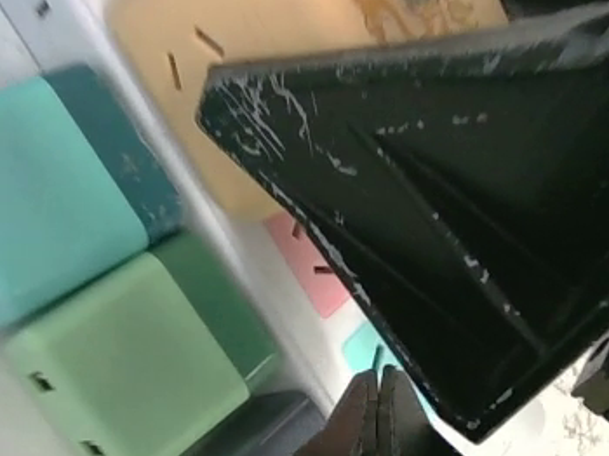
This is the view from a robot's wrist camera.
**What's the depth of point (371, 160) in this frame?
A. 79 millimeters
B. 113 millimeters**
B

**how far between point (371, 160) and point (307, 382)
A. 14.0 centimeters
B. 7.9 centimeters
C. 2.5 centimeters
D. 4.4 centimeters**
B

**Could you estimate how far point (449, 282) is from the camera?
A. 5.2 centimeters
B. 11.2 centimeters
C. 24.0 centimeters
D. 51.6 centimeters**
B

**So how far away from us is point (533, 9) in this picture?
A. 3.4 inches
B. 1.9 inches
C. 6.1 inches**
C

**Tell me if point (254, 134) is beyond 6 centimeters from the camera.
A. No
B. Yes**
B

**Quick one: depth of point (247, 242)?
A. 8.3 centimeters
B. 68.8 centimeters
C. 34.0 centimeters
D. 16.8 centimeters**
D

